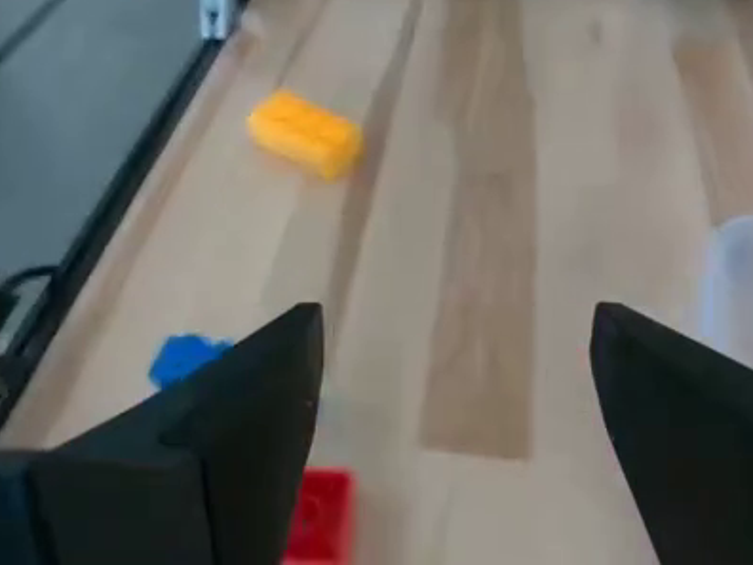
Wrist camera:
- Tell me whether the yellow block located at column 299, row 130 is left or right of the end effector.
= left
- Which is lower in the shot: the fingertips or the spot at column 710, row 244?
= the fingertips
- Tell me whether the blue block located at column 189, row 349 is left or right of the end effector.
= left
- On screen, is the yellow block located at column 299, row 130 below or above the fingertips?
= above
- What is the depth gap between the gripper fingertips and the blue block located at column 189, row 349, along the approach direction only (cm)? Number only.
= 12.5
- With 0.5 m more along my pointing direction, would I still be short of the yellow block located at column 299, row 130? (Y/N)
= N
